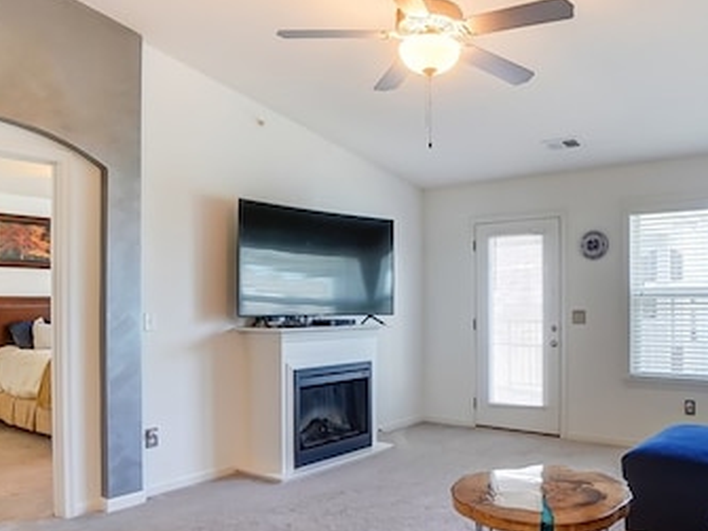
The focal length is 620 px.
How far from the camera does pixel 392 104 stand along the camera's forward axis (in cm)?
449

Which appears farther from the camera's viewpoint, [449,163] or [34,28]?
[449,163]

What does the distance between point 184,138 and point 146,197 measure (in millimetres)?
515

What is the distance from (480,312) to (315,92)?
102 inches

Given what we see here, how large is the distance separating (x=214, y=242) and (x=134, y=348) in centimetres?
95

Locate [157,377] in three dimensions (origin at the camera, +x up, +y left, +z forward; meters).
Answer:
(-0.75, 1.25, 4.29)

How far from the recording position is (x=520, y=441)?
517 centimetres

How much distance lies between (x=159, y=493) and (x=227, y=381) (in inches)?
34.3

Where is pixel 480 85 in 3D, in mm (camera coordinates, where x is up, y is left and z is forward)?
(1158, -841, 3984)

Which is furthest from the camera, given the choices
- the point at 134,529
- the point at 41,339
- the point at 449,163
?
the point at 41,339

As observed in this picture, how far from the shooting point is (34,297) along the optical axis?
7.33 metres

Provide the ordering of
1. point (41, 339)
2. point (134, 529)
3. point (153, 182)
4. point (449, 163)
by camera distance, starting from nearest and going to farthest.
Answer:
point (134, 529) < point (153, 182) < point (449, 163) < point (41, 339)

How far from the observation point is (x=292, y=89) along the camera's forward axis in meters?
4.57

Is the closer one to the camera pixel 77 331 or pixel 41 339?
pixel 77 331

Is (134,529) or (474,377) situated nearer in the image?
(134,529)

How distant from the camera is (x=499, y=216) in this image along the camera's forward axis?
574 centimetres

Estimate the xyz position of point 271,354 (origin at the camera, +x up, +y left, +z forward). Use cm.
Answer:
(-65, 56, 455)

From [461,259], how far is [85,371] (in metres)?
3.42

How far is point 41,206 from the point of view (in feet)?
24.5

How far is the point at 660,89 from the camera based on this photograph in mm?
3636

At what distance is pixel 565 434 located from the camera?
17.0 ft

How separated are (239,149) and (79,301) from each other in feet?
5.16

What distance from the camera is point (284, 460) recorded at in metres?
4.41
